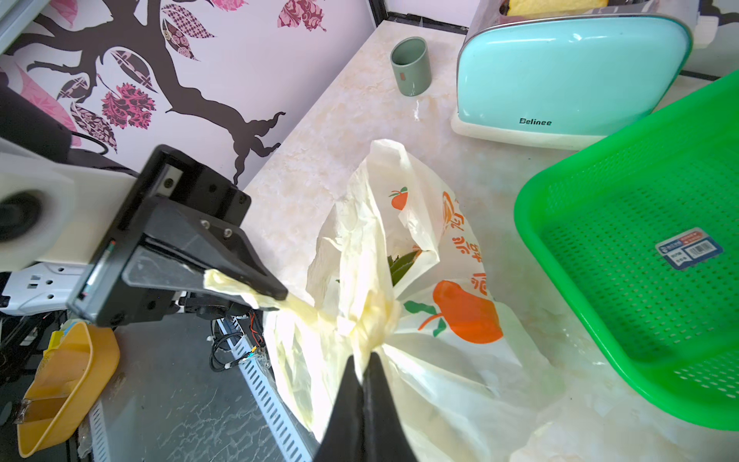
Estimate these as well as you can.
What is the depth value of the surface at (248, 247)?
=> 6.7 inches
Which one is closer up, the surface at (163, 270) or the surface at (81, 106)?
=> the surface at (163, 270)
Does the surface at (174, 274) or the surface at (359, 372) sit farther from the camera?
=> the surface at (174, 274)
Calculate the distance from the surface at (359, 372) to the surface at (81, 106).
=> 27.1 inches
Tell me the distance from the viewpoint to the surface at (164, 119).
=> 22.3 inches
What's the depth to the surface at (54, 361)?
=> 25.2 inches
